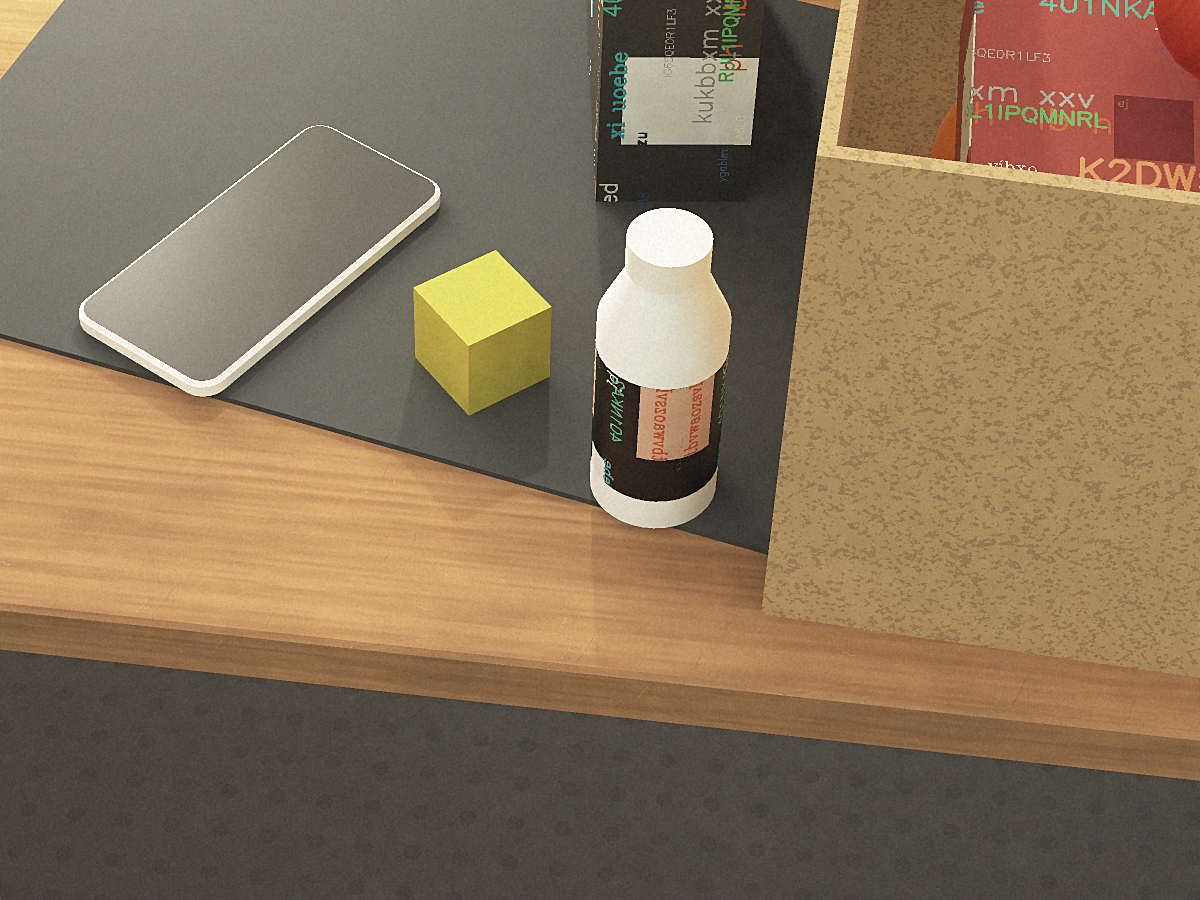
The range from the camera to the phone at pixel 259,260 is 1063 mm.
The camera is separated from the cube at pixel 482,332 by 997 mm.
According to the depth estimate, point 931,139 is 1140 mm from the camera.
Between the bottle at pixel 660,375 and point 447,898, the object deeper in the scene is point 447,898.
